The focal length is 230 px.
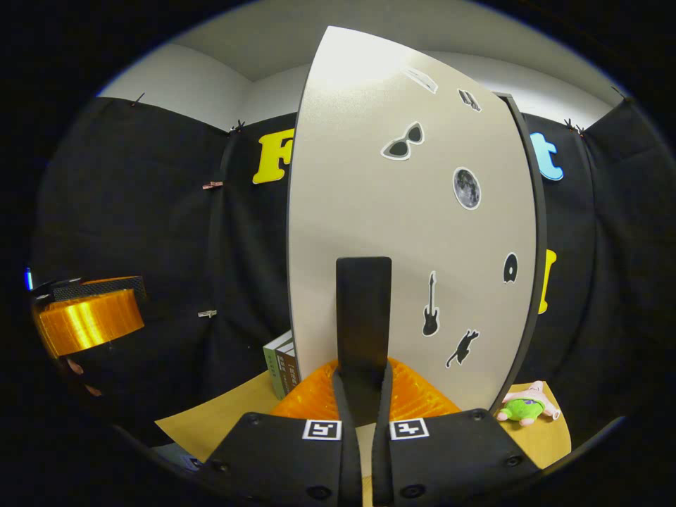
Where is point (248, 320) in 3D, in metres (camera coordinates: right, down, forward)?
(-0.453, 0.371, 1.023)

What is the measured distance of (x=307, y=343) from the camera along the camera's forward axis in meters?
0.132

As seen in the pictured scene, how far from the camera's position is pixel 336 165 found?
5.41 inches

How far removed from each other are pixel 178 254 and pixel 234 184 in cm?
48.3

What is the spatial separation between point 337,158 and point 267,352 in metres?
0.676

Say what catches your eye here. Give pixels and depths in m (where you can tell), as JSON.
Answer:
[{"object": "door", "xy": [402, 232]}, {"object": "dark matt handle", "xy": [363, 317], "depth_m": 0.112}, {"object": "plush toy", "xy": [523, 407]}]

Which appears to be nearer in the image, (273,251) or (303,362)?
(303,362)

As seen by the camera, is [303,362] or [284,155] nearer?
[303,362]

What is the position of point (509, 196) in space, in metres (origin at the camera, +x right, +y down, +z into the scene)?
(0.214, -0.085, 0.215)

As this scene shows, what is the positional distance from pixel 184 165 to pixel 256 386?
3.908ft

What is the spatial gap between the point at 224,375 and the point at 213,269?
2.264 feet

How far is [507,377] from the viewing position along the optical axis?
10.02 inches

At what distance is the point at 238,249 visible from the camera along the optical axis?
102.1 centimetres

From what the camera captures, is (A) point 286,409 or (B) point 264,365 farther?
(B) point 264,365

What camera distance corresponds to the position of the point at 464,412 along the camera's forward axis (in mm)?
55

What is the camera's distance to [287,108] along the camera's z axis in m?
0.989

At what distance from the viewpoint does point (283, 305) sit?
0.960 m

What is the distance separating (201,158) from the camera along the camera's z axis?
37.23 inches
